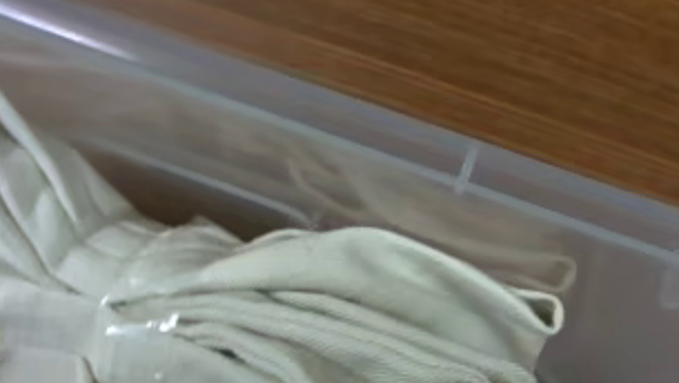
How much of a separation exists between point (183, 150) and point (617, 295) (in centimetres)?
15.6

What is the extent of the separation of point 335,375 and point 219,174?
0.314ft

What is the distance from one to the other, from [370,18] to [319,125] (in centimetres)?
4.4

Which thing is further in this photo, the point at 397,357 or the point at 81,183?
the point at 81,183

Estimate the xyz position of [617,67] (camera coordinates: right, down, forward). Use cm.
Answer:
(10.1, -4.5, 25.2)

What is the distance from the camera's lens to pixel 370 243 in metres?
0.192

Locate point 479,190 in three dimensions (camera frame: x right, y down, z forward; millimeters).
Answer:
(49, 0, 245)

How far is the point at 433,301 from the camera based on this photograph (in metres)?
0.189

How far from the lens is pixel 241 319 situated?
0.191 metres

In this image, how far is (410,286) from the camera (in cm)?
18.9

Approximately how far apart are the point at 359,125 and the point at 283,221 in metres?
0.042

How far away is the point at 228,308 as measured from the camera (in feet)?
0.632

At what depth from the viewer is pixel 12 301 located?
0.732 ft

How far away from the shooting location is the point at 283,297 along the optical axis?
7.62 inches

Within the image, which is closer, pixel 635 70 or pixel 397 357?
pixel 397 357

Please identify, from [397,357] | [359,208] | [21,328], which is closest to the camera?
[397,357]

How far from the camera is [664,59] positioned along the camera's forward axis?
251mm

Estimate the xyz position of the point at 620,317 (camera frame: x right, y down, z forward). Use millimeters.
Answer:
(94, 42, 232)

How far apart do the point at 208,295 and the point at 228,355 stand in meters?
0.017

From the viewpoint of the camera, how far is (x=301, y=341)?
188 millimetres

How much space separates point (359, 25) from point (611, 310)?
0.435 feet

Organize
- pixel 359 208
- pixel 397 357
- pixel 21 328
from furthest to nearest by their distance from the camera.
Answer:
pixel 359 208 > pixel 21 328 > pixel 397 357

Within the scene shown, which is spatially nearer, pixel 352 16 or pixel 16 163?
pixel 16 163
